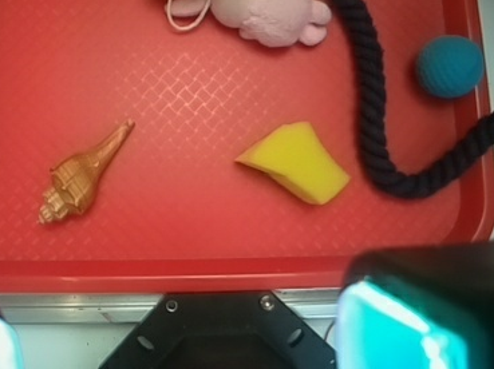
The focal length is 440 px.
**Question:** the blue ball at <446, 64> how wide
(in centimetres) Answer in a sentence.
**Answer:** The width of the blue ball at <446, 64> is 4.2 centimetres.

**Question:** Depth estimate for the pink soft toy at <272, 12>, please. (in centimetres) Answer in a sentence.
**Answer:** Measured from the camera, the pink soft toy at <272, 12> is 27.7 centimetres away.

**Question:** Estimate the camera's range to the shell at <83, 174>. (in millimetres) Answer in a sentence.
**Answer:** Seen from the camera, the shell at <83, 174> lies at a depth of 278 millimetres.

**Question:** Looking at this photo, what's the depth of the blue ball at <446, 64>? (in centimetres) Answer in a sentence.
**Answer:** The blue ball at <446, 64> is at a depth of 27.8 centimetres.

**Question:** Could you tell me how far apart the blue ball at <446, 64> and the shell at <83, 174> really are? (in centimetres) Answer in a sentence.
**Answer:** In the real scene, the blue ball at <446, 64> and the shell at <83, 174> are separated by 24.3 centimetres, point to point.

